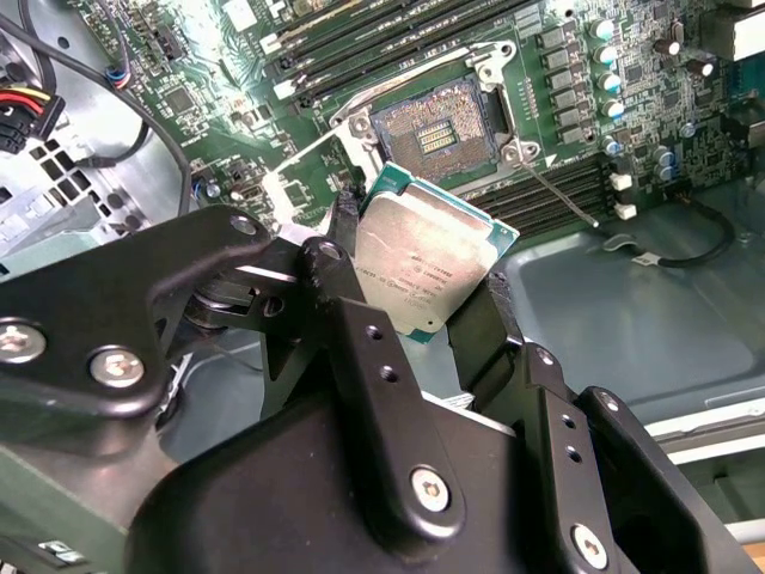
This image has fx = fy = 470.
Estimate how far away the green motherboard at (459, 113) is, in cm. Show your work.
True size ≈ 31.0 cm
Edge pixels: (153, 113), (722, 113)
Size in pixels = 722 − 153 = 569 px
Distance from the camera = focal length × true size ÷ size in pixels = 470 × 31.0 ÷ 569 = 25.6 cm
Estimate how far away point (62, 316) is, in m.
0.07
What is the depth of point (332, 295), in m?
0.10
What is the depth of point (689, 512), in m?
0.08
